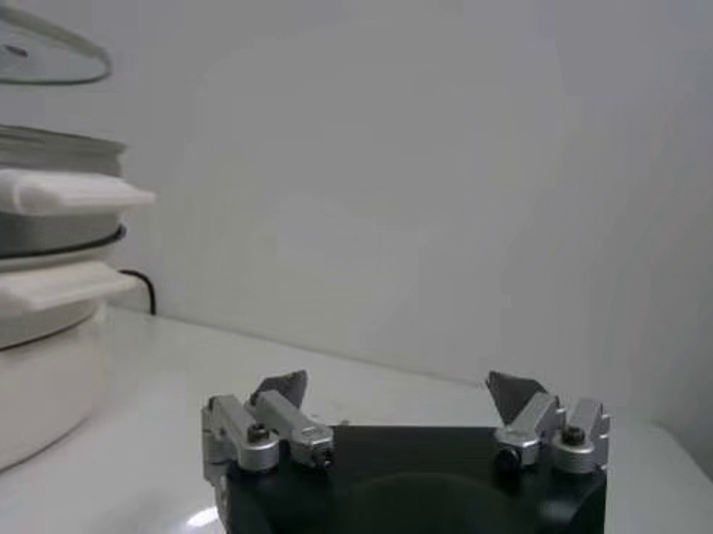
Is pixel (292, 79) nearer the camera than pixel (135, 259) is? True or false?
true
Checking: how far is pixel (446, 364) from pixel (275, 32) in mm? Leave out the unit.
437
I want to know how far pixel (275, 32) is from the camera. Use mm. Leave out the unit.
551
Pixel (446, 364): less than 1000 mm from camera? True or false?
true
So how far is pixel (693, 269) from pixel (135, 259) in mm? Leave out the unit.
672
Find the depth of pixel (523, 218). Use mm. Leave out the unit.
517
